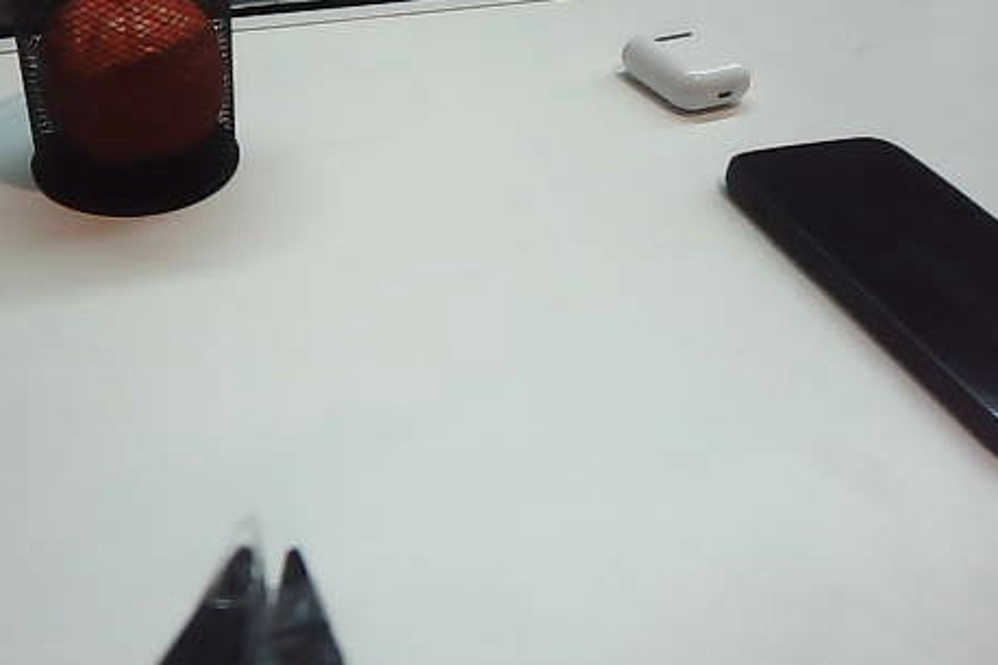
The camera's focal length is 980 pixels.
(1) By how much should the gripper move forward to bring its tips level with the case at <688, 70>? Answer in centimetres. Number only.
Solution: 36.0
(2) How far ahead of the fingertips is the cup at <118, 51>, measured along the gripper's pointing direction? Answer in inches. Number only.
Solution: 10.3
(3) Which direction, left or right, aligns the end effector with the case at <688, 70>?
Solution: right
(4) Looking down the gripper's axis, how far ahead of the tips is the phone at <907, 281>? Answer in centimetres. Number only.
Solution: 21.8
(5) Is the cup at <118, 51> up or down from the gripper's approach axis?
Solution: down
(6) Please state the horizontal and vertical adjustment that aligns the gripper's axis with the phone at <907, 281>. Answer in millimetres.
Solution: right 194 / down 111
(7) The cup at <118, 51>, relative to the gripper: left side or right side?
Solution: left
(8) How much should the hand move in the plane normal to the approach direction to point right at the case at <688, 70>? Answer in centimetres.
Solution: right 15.6 / down 9.0
